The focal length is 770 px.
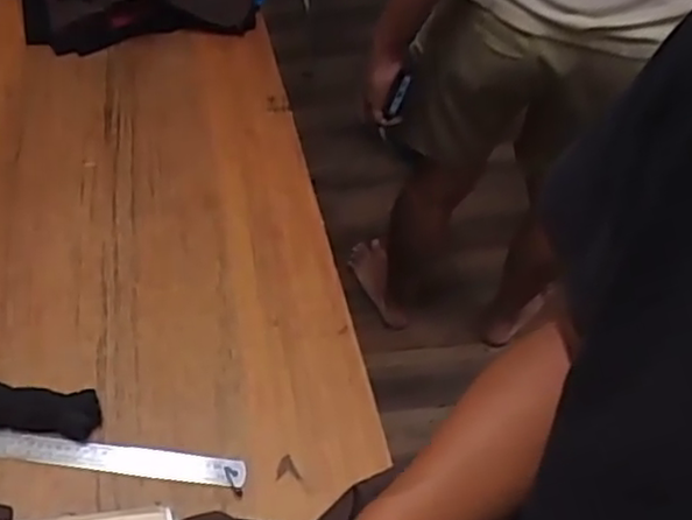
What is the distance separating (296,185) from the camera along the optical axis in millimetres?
1033

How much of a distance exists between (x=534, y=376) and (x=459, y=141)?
98.1 cm

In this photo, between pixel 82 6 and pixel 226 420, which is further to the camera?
pixel 82 6

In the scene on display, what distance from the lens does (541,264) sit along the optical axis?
1.891m

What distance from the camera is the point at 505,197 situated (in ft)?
6.893

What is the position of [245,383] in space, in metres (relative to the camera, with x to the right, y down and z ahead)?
(-0.116, 0.140, 0.858)

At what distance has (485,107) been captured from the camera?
4.584 ft

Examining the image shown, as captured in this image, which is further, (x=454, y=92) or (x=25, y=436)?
(x=454, y=92)

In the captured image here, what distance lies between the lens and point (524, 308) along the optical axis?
189.5cm

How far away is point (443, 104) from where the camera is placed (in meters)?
1.341

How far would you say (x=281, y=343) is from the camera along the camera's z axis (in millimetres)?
898

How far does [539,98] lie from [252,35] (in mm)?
512

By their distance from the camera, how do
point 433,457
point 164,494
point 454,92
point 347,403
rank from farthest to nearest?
1. point 454,92
2. point 347,403
3. point 164,494
4. point 433,457

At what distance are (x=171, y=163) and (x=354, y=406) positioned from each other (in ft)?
1.421

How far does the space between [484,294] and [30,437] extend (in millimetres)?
1423

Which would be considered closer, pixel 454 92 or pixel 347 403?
pixel 347 403

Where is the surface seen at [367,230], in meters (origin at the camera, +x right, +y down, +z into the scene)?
(0.046, -0.075, 2.050)

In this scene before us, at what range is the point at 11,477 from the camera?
735 millimetres

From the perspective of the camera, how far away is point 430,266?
1.984 meters

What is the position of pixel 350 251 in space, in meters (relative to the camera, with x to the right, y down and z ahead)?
(0.001, -0.020, 2.016)

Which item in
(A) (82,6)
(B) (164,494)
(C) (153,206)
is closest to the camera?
(B) (164,494)

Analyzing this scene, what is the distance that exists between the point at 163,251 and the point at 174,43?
0.439 metres

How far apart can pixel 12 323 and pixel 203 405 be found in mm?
248
